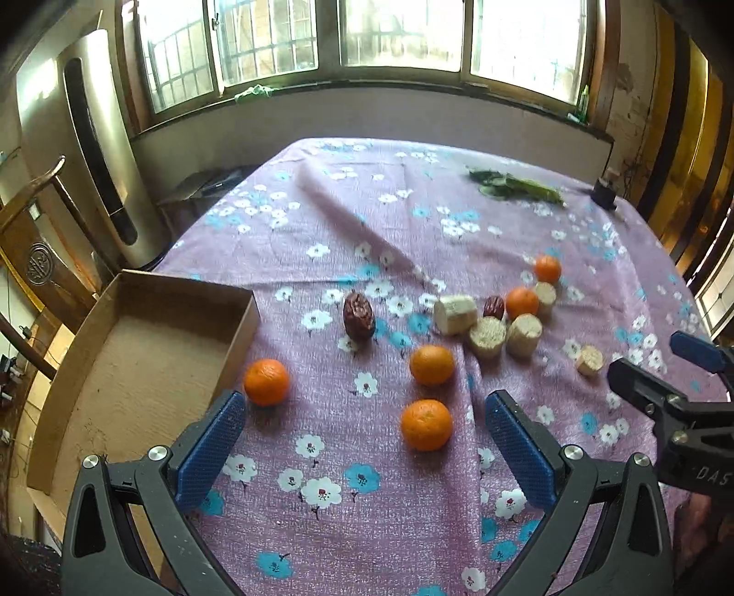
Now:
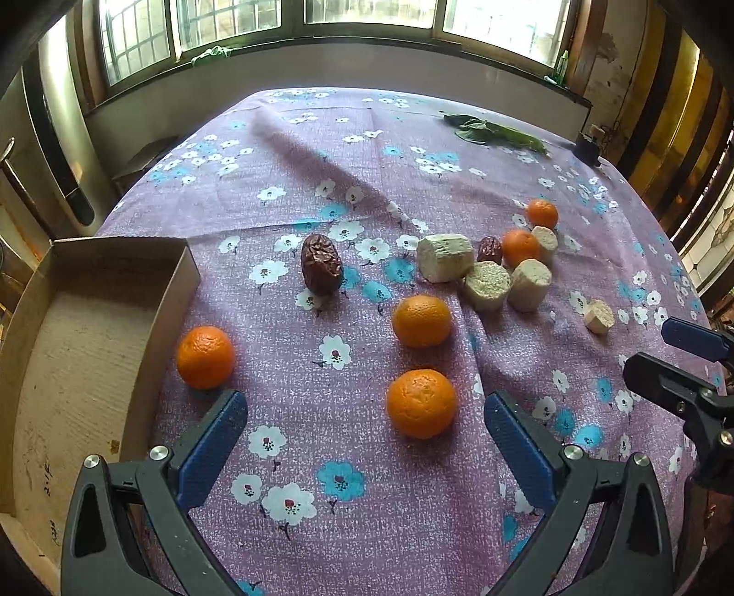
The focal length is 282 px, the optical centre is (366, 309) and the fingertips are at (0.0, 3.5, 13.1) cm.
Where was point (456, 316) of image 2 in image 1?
[459, 361]
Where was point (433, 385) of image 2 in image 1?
[434, 411]
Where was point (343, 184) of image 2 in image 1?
[378, 247]
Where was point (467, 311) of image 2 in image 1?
[468, 357]
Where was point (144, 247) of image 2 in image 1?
[212, 291]
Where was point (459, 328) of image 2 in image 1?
[460, 370]
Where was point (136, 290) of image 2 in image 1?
[201, 322]
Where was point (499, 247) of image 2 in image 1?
[501, 304]
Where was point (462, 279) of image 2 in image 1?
[467, 332]
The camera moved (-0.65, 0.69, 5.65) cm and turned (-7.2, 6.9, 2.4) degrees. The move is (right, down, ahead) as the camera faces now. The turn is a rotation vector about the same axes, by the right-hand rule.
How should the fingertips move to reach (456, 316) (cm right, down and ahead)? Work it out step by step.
In image 1: (459, 361)
Lens distortion: small
Corrected for the turn = (459, 361) rotated by (7.2, -6.9, -2.4) degrees = (423, 321)
Disparity in x = 423 - 456 = -33 px
Pixels from centre = 423 - 366 = 57 px
Depth = (focal length * move right - pixels from centre * move ahead) / disparity = (282 * (-0.65) - 57 * 5.65) / (-33) = (-183.3 - 322.05) / (-33) = -505.35 / (-33) = 15.3 cm
Right of the camera: about 5.1 cm
Down from the camera: about 0.4 cm
Offset = (right, down, depth) - fingertips = (5.1, 0.4, 15.3) - (0.0, 3.5, 13.1) = (5.1, -3.1, 2.2) cm
If I closed now, would that point be between the fingertips? no
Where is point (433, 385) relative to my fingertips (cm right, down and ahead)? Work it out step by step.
In image 1: (434, 411)
Lens distortion: too large to triangulate
Estimated depth: about 12.5 cm
Right of the camera: about 3.1 cm
Down from the camera: about 3.6 cm
Offset = (right, down, depth) - fingertips = (3.1, 3.6, 12.5) - (0.0, 3.5, 13.1) = (3.1, 0.1, -0.6) cm
If I closed now, would that point be between the fingertips? maybe
